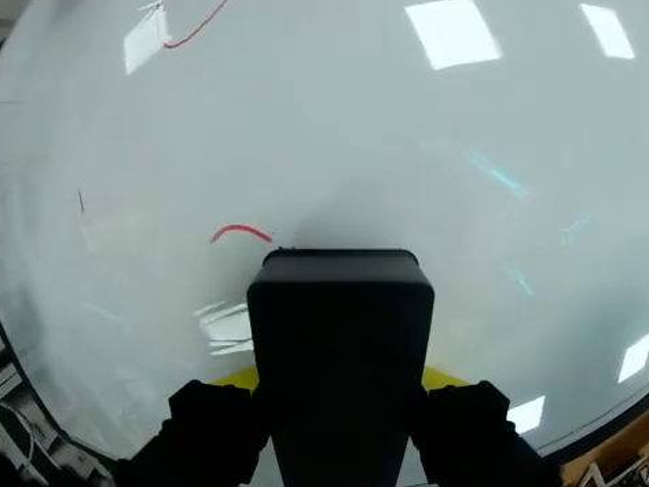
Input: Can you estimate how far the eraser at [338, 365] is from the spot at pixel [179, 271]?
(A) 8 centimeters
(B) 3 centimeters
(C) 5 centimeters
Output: A
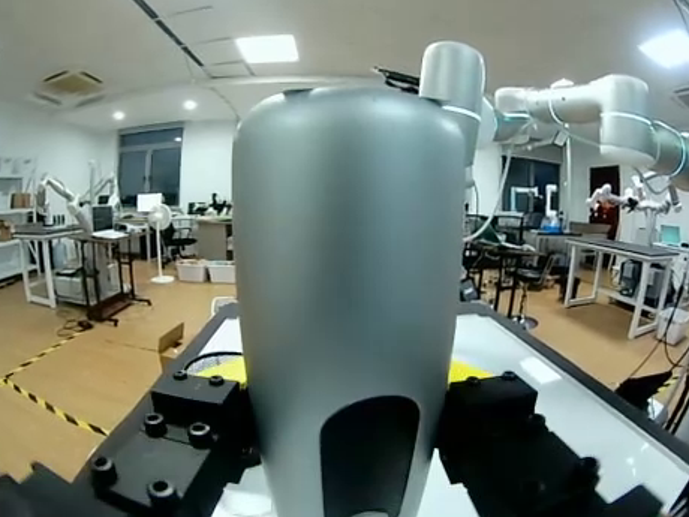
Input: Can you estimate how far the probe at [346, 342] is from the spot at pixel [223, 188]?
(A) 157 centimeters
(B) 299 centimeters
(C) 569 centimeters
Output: C
